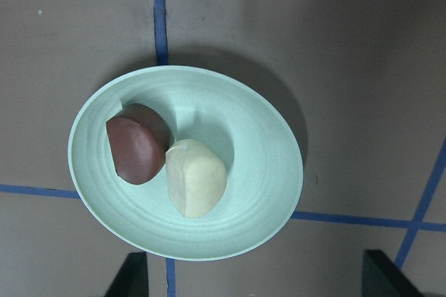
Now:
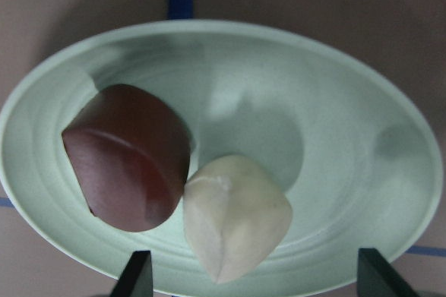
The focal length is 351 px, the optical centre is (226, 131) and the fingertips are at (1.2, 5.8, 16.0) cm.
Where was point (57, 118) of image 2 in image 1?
[100, 125]
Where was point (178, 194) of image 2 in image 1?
[162, 157]
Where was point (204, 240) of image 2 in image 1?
[176, 184]
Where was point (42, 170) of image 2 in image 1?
[89, 159]
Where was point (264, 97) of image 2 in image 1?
[206, 108]
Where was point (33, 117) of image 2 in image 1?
[89, 124]
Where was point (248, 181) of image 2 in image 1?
[196, 146]
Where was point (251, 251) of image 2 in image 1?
[200, 186]
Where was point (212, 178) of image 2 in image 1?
[178, 146]
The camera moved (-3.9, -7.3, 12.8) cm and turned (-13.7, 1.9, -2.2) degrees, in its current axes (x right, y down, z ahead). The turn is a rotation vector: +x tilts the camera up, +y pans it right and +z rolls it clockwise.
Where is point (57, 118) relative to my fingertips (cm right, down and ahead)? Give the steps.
Match in image 1: (100, 125)
Lens distortion: small
Corrected for the turn = (100, 125) rotated by (13.7, -1.9, 2.2) degrees = (84, 33)
Shift in y = 33 - 118 = -85 px
Pixels from centre = 33 - 131 = -98 px
Depth = (focal length × move down - pixels from centre × move ahead) / shift = (351 × (-7.3) - (-98) × 12.8) / (-85) = (-2562.3 - (-1254.4)) / (-85) = -1307.9 / (-85) = 15.4 cm
Right of the camera = (x - centre x) × depth / focal length = (57 - 226) × 15.4 / 351 = -7.4 cm
Down from the camera = (y - centre y) × depth / focal length = (118 - 131) × 15.4 / 351 = -0.6 cm
From the fingertips = (right, down, depth) - fingertips = (-7.4, -0.6, 15.4) - (1.2, 5.8, 16.0) = (-8.6, -6.4, -0.6) cm
If I closed now, would that point be between the fingertips? no
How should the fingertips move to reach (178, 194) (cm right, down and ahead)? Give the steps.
Match in image 1: (162, 157)
Lens distortion: small
Corrected for the turn = (162, 157) rotated by (13.7, -1.9, 2.2) degrees = (150, 70)
Shift in y = 70 - 194 = -124 px
Pixels from centre = 70 - 131 = -61 px
Depth = (focal length × move down - pixels from centre × move ahead) / shift = (351 × (-7.3) - (-61) × 12.8) / (-124) = (-2562.3 - (-780.8)) / (-124) = -1781.5 / (-124) = 14.4 cm
Right of the camera = (x - centre x) × depth / focal length = (178 - 226) × 14.4 / 351 = -2.0 cm
Down from the camera = (y - centre y) × depth / focal length = (194 - 131) × 14.4 / 351 = 2.6 cm
From the fingertips = (right, down, depth) - fingertips = (-2.0, 2.6, 14.4) - (1.2, 5.8, 16.0) = (-3.2, -3.2, -1.6) cm
If I closed now, would that point be between the fingertips? no
